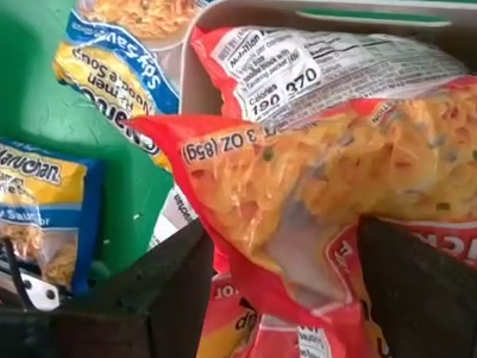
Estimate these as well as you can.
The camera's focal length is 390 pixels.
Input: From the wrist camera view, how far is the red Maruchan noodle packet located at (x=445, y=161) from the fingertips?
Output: approx 4.6 centimetres
